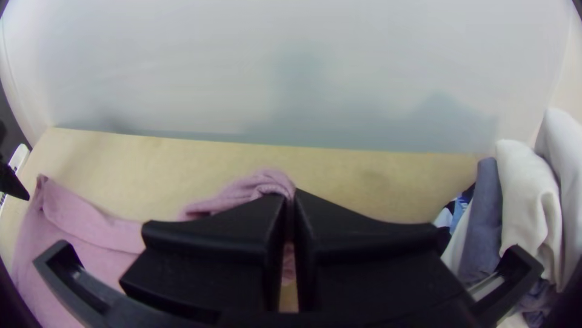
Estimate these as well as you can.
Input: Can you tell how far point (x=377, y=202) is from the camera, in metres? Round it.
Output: approx. 0.20 metres
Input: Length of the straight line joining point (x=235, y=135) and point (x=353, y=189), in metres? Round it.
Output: approx. 0.19 metres
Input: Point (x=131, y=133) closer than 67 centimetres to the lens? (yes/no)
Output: yes
